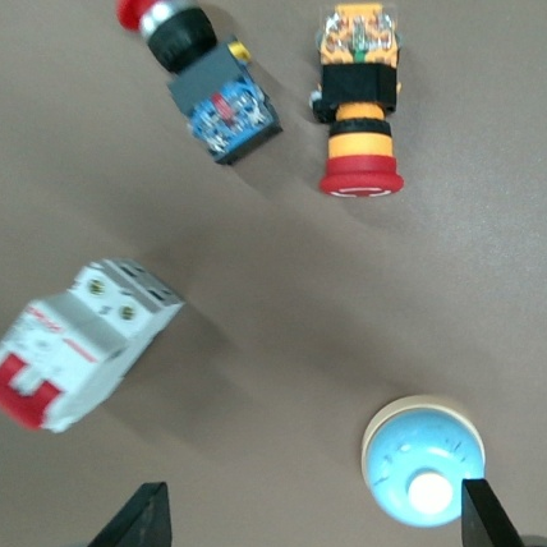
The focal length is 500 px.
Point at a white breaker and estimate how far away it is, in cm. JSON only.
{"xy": [77, 339], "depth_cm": 19.9}
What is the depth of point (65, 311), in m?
0.203
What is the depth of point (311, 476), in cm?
27.6
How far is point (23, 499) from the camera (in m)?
0.286
